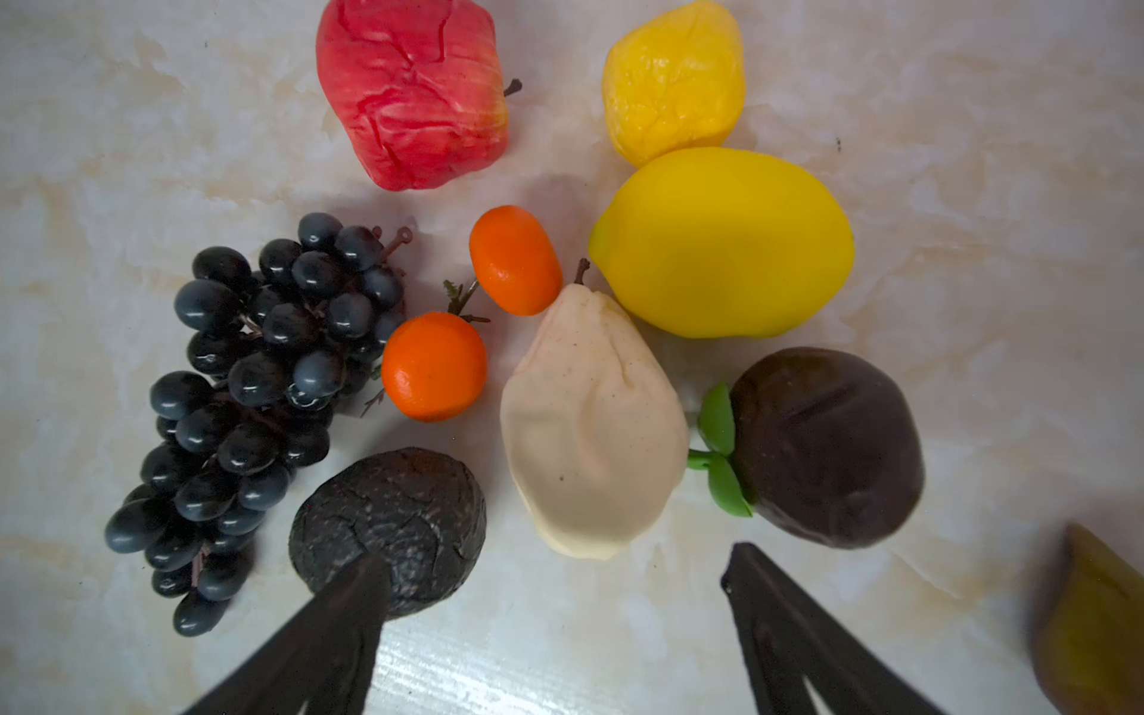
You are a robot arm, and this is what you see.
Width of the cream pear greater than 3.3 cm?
yes
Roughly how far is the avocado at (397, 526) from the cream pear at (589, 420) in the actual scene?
approximately 7.1 cm
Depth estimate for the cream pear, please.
approximately 12.0 cm
